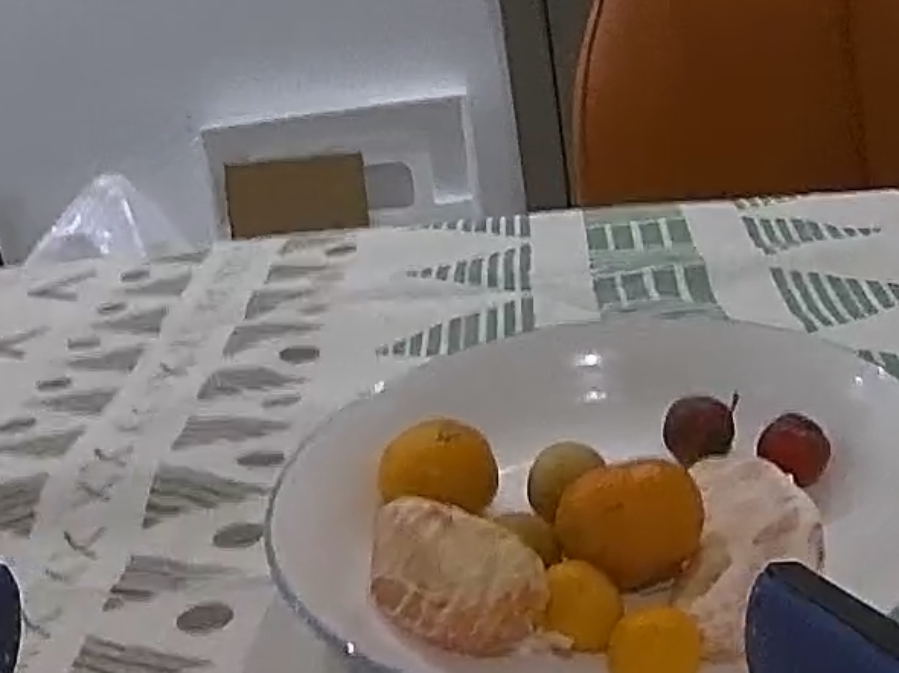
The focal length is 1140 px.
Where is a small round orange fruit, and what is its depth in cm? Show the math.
Location: (433, 462)
Endpoints: (381, 456), (498, 471)
Apparent size = sqrt((498 - 381)^2 + (471 - 456)^2) = 118 px
Physical size: about 3.9 cm
Distance from the camera = focal length * physical size / apparent size = 1140 * 3.9 / 118 = 37.7 cm
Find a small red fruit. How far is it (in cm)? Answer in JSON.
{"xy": [797, 448], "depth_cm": 35.5}
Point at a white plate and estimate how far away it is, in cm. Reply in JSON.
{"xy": [602, 385], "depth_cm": 41.6}
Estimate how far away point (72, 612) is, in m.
0.38
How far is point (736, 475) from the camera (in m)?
0.35
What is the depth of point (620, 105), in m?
0.82
